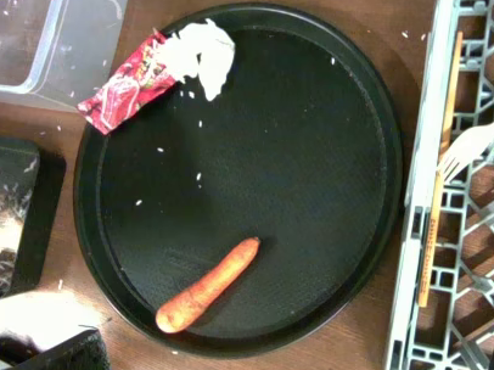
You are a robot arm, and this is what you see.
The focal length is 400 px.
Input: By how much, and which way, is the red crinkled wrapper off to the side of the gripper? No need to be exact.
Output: Estimate: 7 in left.
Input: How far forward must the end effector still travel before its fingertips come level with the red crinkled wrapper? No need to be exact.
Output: Roughly 15 in ahead of the tips.
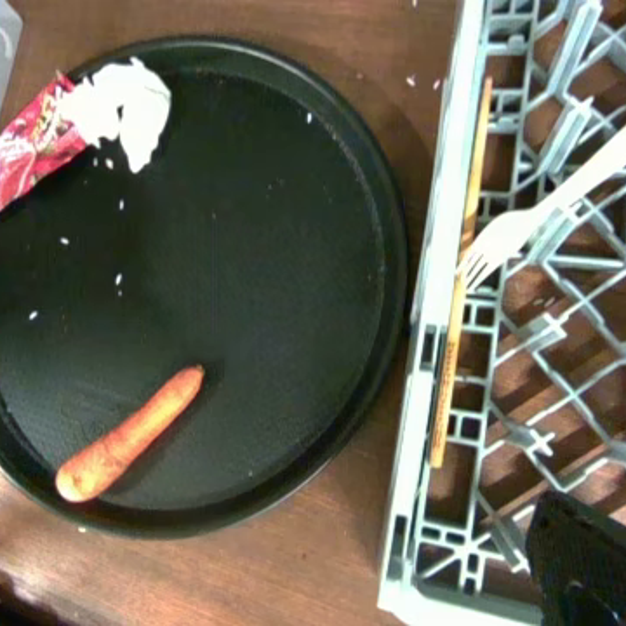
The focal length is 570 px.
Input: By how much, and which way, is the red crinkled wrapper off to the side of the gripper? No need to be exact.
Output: Estimate: 7 in left.
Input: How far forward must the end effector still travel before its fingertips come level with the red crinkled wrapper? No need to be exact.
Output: Roughly 15 in ahead of the tips.
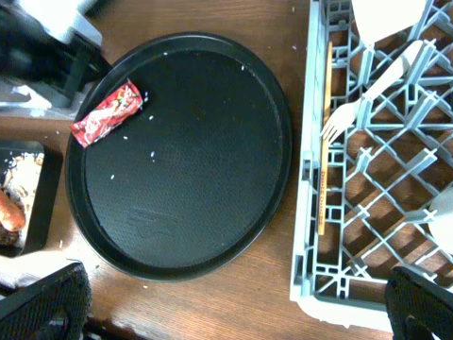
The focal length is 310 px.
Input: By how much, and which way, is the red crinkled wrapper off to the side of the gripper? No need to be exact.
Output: Estimate: 7 in left.
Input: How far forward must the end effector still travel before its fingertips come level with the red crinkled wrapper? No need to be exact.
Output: Roughly 16 in ahead of the tips.
